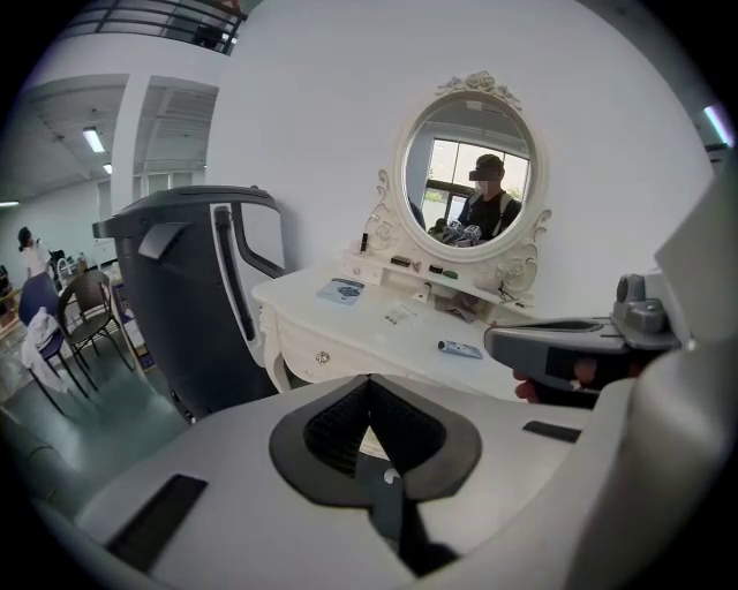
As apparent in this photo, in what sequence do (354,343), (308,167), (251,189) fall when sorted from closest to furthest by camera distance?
(354,343) → (251,189) → (308,167)

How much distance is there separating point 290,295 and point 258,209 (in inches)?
15.21

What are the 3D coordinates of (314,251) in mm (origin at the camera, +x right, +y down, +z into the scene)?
(-267, -208, 829)

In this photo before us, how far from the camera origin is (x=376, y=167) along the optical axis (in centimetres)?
57.1

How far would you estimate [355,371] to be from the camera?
406 mm

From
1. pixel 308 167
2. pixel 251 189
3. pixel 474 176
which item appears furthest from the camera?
pixel 308 167

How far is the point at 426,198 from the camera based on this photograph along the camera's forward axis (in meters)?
0.576

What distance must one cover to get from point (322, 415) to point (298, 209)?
0.930 metres

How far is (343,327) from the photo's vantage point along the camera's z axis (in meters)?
0.388

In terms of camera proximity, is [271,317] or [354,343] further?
[271,317]

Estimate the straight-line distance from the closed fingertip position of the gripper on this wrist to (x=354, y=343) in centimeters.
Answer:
25.6

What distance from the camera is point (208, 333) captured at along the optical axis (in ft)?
1.561

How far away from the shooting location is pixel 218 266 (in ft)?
1.540

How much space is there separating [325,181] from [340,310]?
0.597 metres

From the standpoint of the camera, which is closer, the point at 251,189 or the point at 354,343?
the point at 354,343

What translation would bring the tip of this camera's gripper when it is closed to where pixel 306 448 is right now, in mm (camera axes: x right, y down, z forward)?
(-28, -3, -66)

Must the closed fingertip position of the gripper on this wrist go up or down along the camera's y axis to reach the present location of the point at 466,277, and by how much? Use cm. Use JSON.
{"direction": "up", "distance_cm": 11.2}

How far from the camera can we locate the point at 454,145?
18.33 inches

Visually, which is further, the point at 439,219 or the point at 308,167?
the point at 308,167

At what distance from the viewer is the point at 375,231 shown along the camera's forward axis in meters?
0.653

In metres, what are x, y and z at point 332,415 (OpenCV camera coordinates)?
(-0.016, 0.054, 0.067)

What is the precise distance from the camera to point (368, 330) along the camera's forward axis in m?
0.393

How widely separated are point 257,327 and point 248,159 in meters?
1.089

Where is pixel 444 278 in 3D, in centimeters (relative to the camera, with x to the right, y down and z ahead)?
(26.1, -5.3, 56.5)

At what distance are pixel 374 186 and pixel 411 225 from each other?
209 mm

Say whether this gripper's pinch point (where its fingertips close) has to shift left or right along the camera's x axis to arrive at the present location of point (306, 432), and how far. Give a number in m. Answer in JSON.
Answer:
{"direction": "left", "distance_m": 0.030}

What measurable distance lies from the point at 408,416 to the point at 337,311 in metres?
0.385
